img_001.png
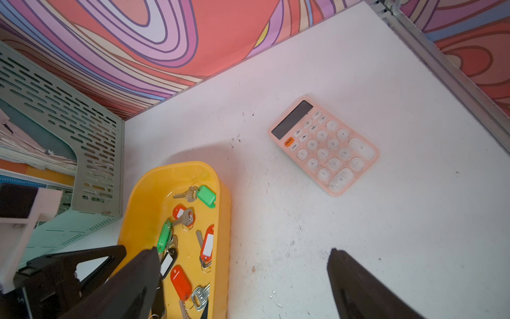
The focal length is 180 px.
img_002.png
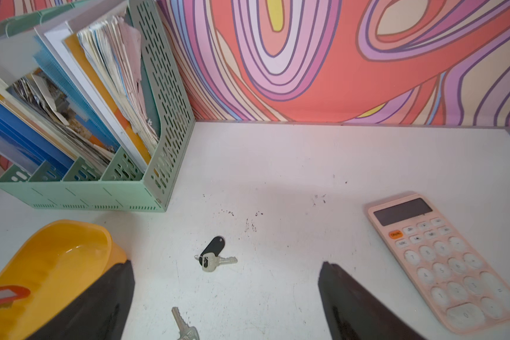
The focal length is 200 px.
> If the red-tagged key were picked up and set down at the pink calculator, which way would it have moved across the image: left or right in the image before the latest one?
right
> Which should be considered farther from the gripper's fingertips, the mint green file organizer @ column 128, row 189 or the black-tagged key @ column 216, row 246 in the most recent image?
the mint green file organizer
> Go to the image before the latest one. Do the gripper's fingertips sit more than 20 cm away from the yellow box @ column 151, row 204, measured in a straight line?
yes
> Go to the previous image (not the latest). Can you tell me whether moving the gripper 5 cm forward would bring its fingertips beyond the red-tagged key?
no
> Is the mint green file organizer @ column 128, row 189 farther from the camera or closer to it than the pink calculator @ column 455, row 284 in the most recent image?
farther
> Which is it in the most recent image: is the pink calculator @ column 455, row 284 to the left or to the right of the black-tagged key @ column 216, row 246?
right
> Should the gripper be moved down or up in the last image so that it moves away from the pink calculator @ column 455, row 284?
up
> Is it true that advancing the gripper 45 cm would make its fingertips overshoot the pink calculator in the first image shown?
yes
